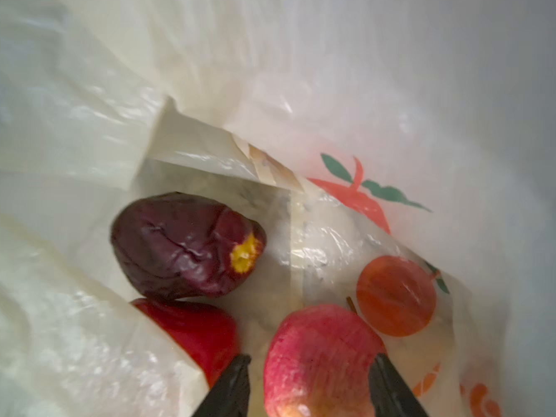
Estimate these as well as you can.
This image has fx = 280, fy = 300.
Tell me the gap between the fingertips and the smooth red fruit at (196, 335). Report lengths in meters. Just the number.
0.072
Locate the wrinkled dark purple fruit with one point.
(184, 246)
How far forward, along the gripper's axis, is the bag at (64, 362) from the tips of the jaws? Report lengths in meters. Just the number.
0.009
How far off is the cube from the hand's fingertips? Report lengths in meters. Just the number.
cube not found
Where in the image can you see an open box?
open box not found
Give the pixel coordinates of the apple.
(323, 380)
